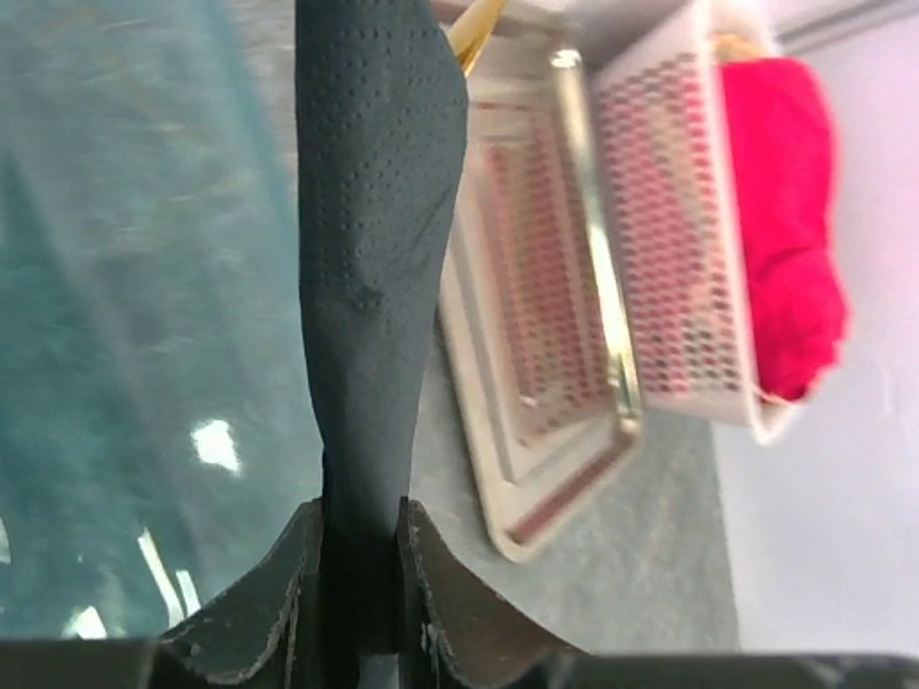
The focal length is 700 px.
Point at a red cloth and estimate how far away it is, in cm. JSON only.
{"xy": [782, 137], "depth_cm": 54.0}
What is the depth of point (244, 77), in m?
0.302
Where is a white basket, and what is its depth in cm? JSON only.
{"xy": [665, 132], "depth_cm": 51.6}
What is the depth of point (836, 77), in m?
0.655
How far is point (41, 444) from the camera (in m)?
0.228
